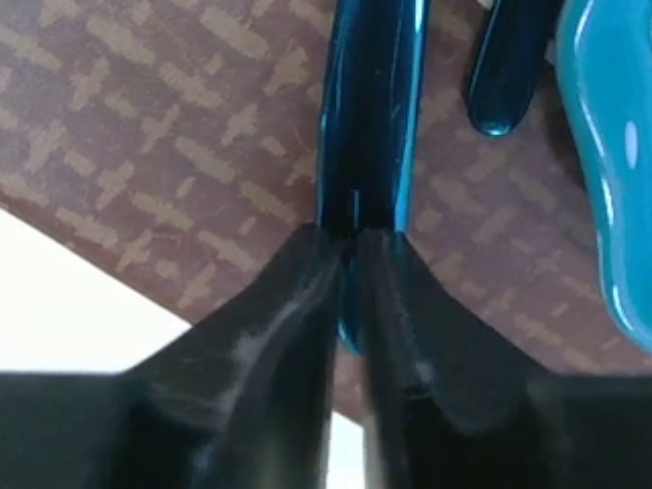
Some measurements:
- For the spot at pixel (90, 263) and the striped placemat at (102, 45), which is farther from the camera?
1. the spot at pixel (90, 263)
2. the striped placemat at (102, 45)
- 1
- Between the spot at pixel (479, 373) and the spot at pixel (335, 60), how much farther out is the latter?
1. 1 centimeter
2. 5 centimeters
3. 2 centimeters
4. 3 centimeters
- 2
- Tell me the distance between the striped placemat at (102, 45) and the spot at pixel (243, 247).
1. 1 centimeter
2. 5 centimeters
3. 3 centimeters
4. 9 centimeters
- 2
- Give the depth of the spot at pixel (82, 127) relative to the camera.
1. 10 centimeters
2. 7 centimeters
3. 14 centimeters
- 3
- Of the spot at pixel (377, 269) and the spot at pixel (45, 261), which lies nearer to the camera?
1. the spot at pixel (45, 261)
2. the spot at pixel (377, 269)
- 2
